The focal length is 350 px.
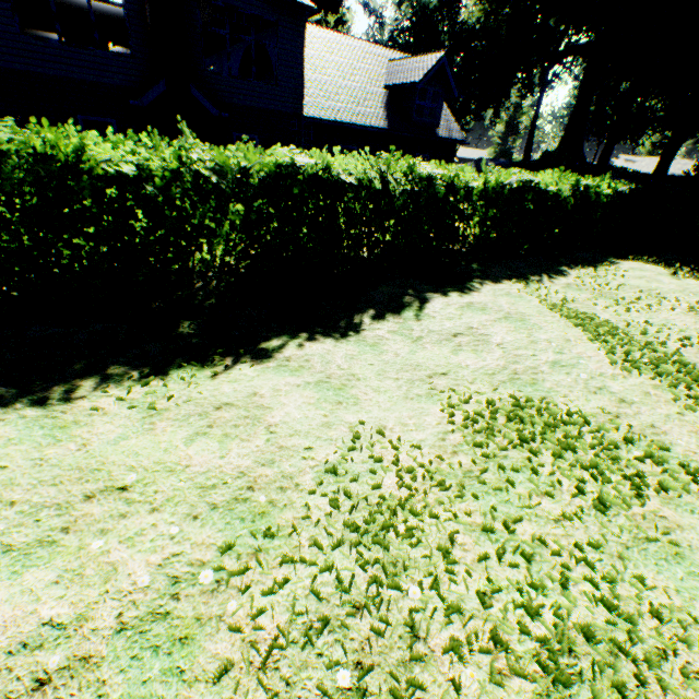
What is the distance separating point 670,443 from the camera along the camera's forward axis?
4.00m

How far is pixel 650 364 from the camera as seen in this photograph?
17.5 ft

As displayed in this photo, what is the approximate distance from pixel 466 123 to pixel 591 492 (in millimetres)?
77473

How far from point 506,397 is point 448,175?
5697 mm

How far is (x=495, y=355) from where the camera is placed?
18.2 feet

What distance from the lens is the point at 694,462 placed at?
12.3ft

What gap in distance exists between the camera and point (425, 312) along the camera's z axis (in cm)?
663

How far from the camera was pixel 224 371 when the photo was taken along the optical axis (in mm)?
4684

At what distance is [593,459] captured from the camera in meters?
3.57

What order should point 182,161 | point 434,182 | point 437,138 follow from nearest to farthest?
point 182,161 < point 434,182 < point 437,138

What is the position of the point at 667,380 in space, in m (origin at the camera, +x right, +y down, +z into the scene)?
(4.49, 0.44, 4.93)

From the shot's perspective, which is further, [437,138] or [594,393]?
[437,138]

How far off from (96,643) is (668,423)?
597 cm

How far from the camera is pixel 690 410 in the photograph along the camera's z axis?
449cm

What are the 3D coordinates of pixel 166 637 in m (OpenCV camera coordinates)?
(-1.11, 1.75, 2.13)

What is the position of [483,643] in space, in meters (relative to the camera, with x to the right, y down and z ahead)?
(0.82, 1.81, 2.14)

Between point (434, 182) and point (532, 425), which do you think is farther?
point (434, 182)

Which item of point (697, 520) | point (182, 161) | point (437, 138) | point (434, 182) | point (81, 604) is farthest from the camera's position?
point (437, 138)

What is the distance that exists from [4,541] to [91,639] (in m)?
1.05

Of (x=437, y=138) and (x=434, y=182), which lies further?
(x=437, y=138)

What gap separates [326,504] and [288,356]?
253 cm

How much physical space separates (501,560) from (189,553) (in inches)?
90.4

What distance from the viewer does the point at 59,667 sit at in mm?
1978
